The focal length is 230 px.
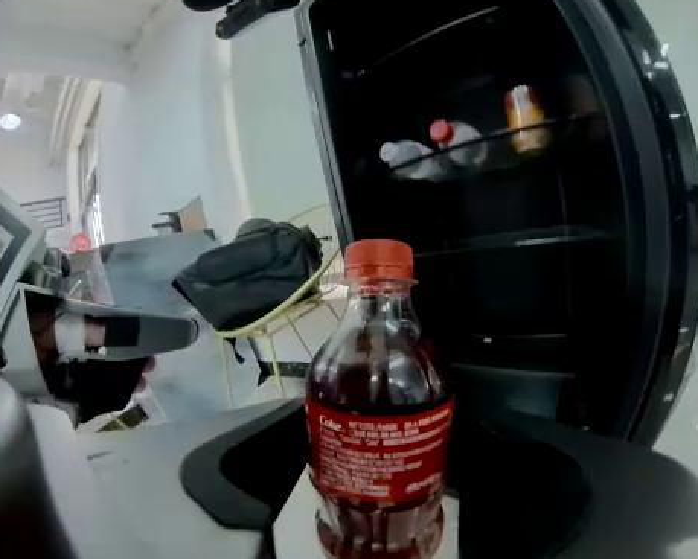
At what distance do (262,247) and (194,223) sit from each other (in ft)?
3.01

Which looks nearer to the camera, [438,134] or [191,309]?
[438,134]

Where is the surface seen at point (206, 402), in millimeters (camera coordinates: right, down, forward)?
(-600, 496, 814)

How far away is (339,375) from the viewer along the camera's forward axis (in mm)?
76

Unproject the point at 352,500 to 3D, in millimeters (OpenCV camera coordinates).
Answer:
(-1, 80, 64)

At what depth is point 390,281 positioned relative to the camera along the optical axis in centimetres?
8.9

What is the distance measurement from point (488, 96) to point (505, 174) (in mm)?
191

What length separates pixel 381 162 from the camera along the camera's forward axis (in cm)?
38.1

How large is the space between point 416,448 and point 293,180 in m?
1.24

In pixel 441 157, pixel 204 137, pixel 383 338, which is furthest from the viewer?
pixel 204 137

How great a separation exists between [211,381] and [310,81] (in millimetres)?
1054

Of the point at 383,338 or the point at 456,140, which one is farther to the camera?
the point at 456,140

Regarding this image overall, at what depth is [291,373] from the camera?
1.07 metres

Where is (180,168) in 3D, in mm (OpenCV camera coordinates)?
(-1021, -665, 1177)

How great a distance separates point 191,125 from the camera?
108.2 centimetres

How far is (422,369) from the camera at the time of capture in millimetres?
76

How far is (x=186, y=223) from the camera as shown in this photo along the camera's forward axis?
1.22 m

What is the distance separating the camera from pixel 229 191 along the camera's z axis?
3.969ft

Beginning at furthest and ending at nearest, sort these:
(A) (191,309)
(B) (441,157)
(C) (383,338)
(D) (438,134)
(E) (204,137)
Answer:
1. (E) (204,137)
2. (A) (191,309)
3. (B) (441,157)
4. (D) (438,134)
5. (C) (383,338)

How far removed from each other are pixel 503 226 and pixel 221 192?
1322 mm

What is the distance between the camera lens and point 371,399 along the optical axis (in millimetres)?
69

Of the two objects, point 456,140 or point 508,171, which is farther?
point 508,171

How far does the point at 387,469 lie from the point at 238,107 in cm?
172.7
